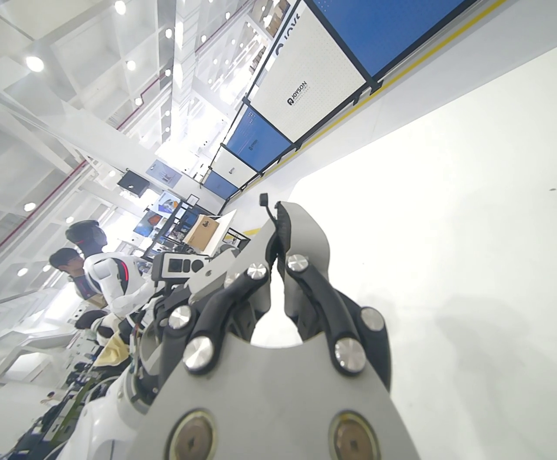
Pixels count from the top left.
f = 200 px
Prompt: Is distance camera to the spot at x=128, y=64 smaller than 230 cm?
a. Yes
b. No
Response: b

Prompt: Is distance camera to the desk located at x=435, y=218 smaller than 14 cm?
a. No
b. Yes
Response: a

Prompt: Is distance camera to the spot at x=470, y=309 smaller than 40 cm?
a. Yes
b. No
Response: a

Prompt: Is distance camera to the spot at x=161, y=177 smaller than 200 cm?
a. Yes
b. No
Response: b

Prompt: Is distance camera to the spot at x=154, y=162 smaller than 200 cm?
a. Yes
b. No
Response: b

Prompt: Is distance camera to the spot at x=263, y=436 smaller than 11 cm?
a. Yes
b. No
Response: a

